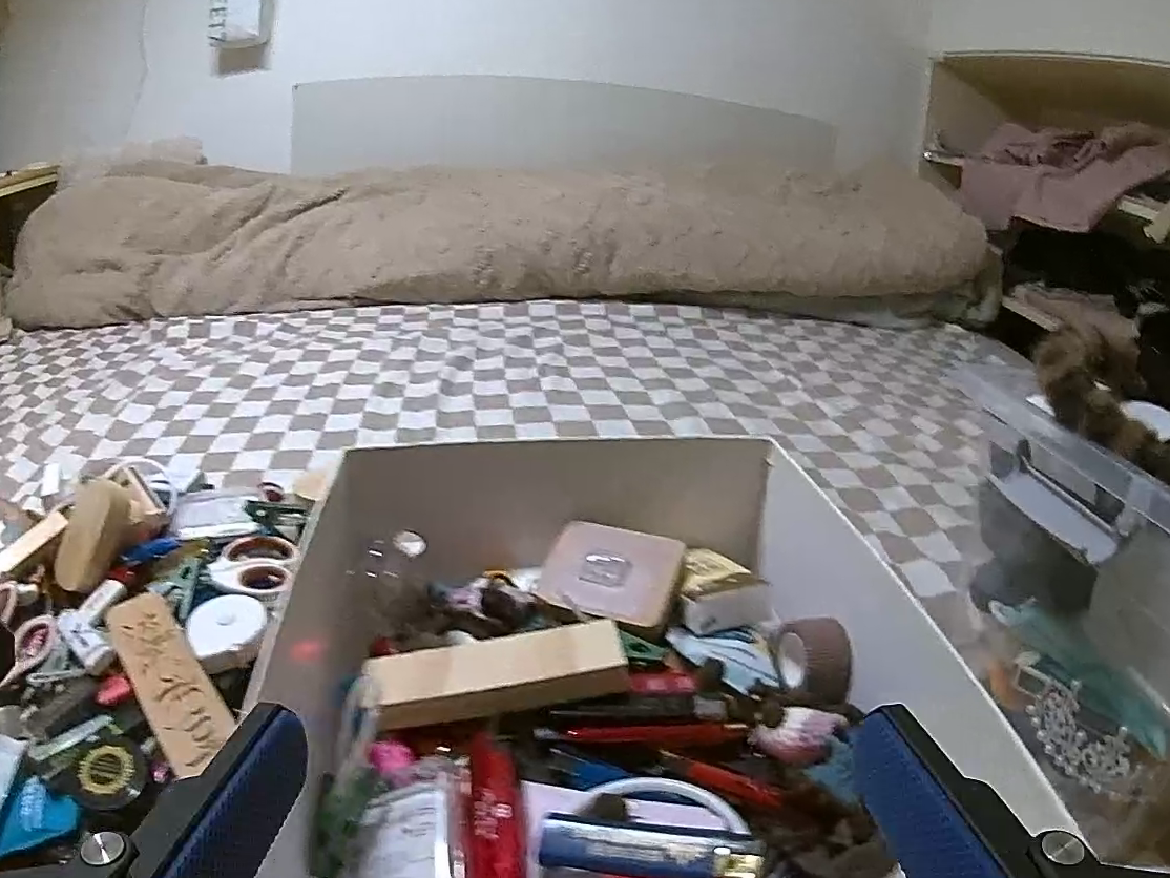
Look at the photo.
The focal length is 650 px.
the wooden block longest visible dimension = 0.116 m
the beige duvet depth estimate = 0.948 m
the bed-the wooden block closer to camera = the wooden block
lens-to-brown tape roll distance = 0.303 m
